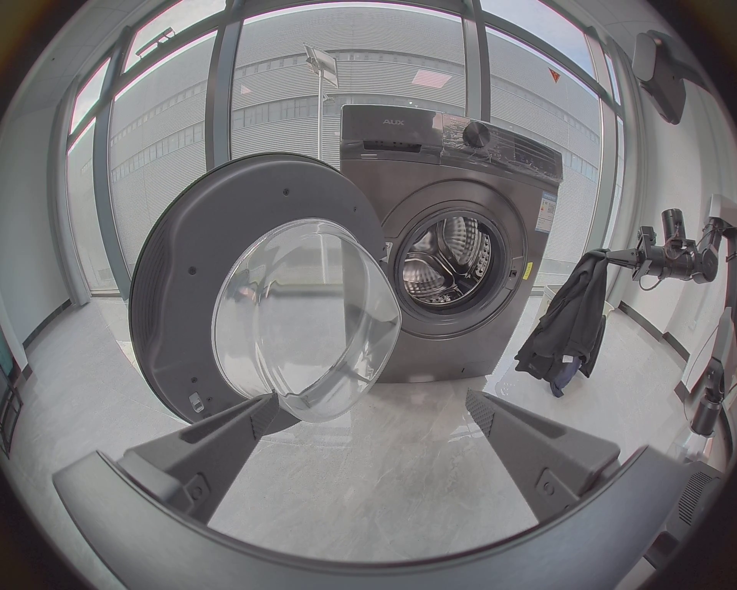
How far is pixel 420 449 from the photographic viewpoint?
50.4 cm

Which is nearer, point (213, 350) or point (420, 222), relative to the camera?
point (213, 350)

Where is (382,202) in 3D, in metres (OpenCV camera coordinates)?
(0.032, -0.205, 0.420)

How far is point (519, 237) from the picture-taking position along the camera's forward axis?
0.456 m

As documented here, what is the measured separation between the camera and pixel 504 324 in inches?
23.31

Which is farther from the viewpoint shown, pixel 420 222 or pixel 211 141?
pixel 211 141

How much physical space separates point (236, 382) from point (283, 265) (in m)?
0.160

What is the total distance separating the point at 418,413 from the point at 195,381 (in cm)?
66.4

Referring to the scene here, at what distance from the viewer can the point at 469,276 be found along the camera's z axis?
0.829 m

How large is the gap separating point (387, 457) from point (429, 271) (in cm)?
70.2

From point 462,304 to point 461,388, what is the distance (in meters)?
0.360

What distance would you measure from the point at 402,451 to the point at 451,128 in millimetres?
857

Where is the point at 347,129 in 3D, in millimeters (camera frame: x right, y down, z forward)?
(-41, -338, 335)

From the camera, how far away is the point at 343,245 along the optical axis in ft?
0.905

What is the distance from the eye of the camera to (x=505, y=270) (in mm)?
502

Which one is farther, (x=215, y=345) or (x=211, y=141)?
(x=211, y=141)

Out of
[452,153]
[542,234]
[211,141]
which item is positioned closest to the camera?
[452,153]

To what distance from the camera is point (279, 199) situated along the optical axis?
0.199 m

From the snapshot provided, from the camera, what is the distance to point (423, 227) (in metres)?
0.447

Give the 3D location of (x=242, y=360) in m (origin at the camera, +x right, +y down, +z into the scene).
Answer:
(-0.148, 0.077, 0.205)

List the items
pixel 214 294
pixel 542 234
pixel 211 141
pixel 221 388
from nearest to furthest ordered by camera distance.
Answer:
pixel 214 294, pixel 221 388, pixel 542 234, pixel 211 141

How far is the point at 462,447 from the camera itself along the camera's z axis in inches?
19.52

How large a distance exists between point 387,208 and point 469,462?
0.754 metres
